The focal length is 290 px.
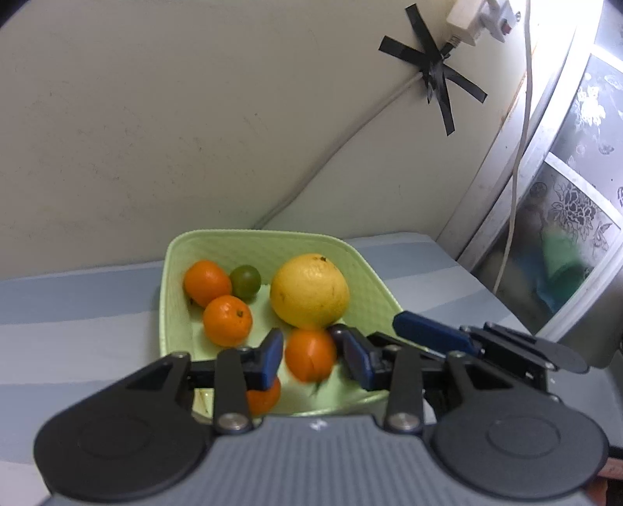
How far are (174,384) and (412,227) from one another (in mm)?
488

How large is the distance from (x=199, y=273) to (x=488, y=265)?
588 millimetres

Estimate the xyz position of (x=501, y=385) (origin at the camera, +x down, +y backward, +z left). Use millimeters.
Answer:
(35, -69, -55)

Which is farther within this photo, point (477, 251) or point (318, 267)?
point (477, 251)

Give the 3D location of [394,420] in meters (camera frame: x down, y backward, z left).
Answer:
(0.036, -0.059, -0.018)

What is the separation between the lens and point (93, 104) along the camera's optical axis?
0.471 feet

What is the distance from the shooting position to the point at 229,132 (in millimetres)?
229

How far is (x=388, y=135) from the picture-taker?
0.323 meters

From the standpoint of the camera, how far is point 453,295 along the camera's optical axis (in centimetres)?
38.3

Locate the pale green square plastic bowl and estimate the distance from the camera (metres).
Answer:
(366, 268), 0.270 metres

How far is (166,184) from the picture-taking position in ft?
0.752

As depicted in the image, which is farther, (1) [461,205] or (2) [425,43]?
(1) [461,205]

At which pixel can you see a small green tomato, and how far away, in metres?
[245,281], 0.248 metres

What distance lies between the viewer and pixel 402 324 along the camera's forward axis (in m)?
0.181

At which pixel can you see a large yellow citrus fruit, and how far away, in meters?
[310, 290], 0.223 meters

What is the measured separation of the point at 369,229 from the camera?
435 millimetres

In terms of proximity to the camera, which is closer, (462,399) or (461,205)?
(462,399)

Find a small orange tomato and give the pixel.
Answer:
[310, 355]

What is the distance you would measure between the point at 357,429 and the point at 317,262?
18.1 cm

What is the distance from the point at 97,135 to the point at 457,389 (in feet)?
0.890

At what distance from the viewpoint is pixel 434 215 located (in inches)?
20.35
